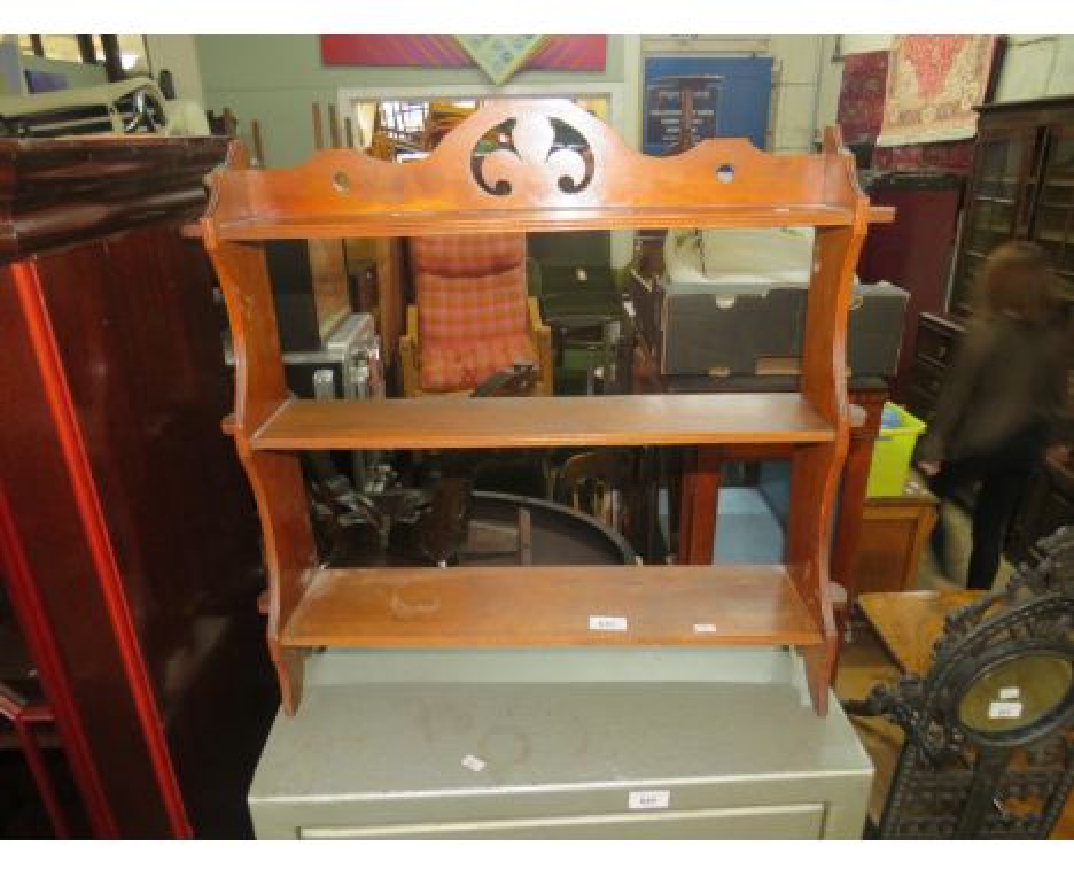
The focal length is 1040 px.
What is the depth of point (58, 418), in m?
0.71
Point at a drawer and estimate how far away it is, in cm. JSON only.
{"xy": [606, 827], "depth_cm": 84.1}
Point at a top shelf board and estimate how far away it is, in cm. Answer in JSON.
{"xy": [540, 184], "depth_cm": 78.9}
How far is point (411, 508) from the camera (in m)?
1.14
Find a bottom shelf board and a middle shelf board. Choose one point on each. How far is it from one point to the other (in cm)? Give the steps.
Bottom shelf board: pixel (551, 607), depth: about 91.5 cm
Middle shelf board: pixel (545, 421), depth: about 85.2 cm
Offset in the image plane: about 16.2 cm
Depth offset = 91.5 - 85.2 = 6.3 cm
Total distance = sqrt(offset in the image plane^2 + depth offset^2) = sqrt(16.2^2 + 6.3^2) = 17.4 cm
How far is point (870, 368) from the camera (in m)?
1.21
